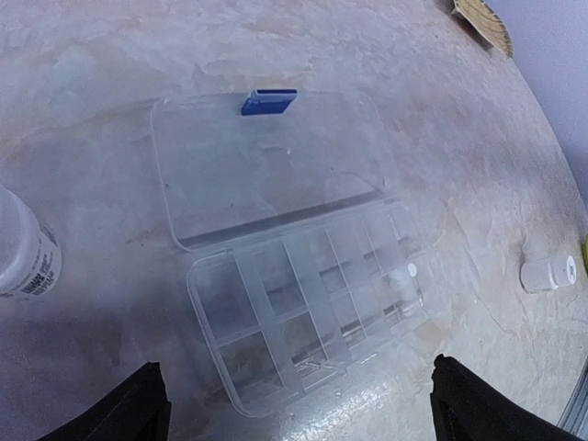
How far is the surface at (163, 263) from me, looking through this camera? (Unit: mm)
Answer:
The camera is 126 mm from the surface at (163, 263).
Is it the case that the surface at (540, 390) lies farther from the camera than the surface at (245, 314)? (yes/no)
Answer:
yes
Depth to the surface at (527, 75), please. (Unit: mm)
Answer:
I'd estimate 548 mm.
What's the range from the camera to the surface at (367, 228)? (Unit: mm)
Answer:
I'd say 178 mm.
